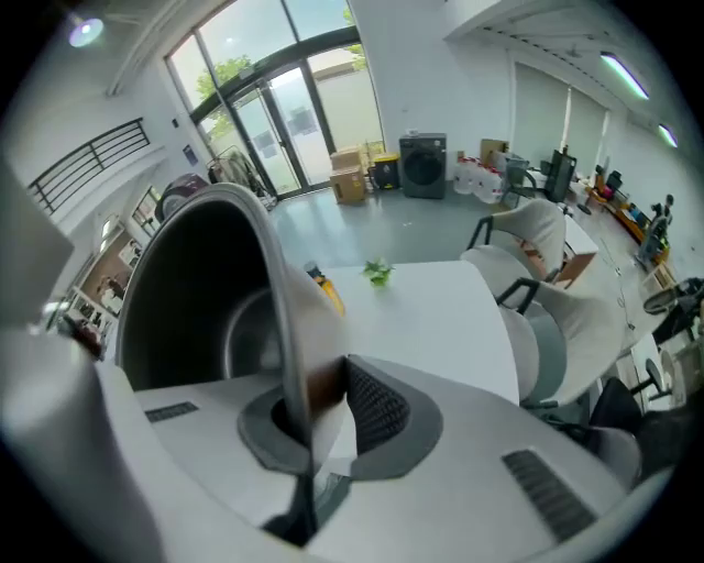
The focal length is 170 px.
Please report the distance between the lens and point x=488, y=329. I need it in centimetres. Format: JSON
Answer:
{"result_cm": 34.9}
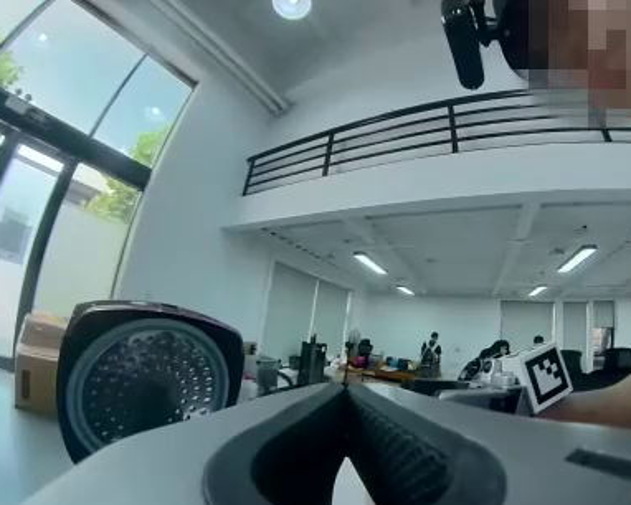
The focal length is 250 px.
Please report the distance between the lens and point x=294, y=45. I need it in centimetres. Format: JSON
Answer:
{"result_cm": 399.5}
